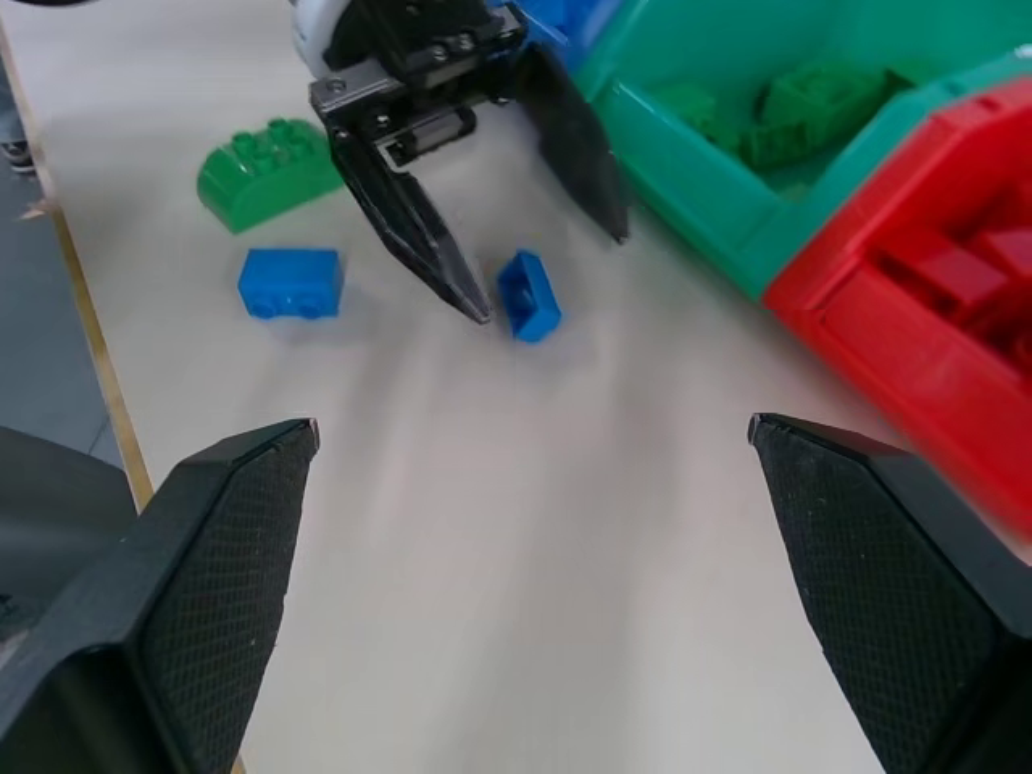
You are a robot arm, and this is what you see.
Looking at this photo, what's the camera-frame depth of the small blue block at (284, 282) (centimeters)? 21.4 cm
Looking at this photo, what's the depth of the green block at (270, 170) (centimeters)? 24.6 cm
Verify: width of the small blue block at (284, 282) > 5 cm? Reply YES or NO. NO
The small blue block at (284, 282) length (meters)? 0.034 m
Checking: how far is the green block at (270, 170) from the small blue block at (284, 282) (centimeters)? 6.1 cm
